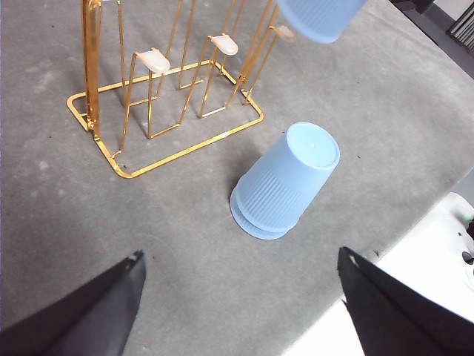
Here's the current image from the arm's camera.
You're trying to reach the blue cup at column 270, row 196. Move left or right?
Options: left | right
right
how much further does the gripper need to advance to be level with the blue cup at column 270, row 196
Options: 20.7 cm | 11.5 cm
20.7 cm
